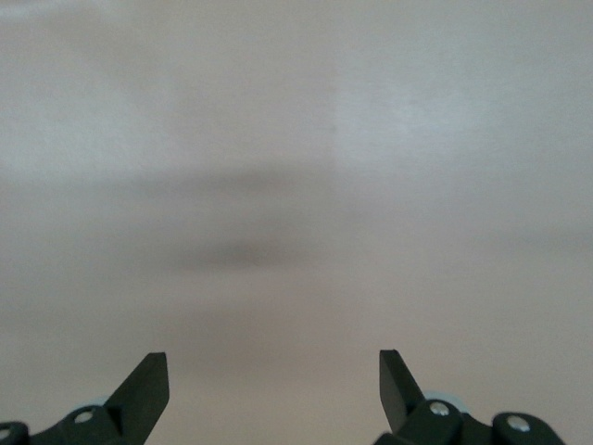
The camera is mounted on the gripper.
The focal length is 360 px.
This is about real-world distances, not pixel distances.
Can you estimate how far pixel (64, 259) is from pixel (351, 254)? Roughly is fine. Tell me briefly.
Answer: Around 0.42 m, point to point.
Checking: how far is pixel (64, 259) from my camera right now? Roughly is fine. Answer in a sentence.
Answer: I'd say 0.52 m.
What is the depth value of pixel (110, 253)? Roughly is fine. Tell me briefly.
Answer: About 0.52 m.
